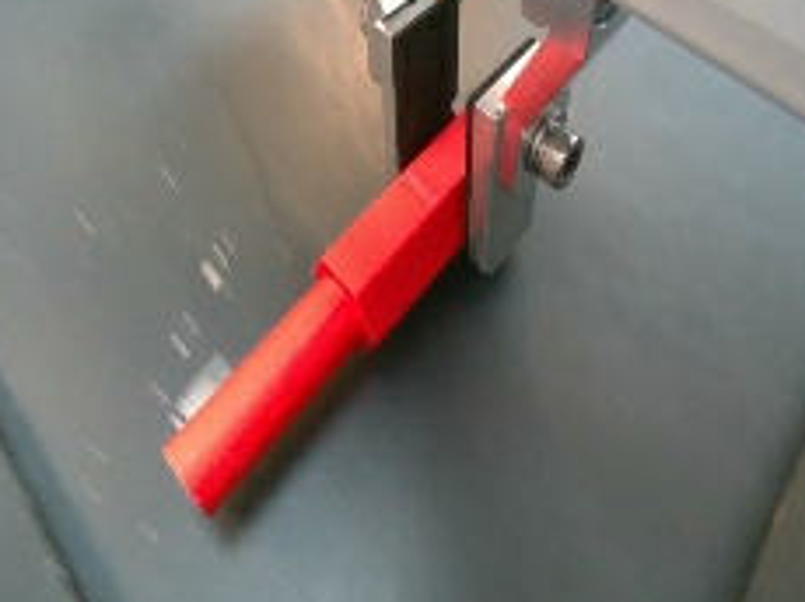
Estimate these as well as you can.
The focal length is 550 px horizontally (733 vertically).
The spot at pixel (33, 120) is 0 in above the table.
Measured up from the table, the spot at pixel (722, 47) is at 3 in.
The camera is 5 in above the table.
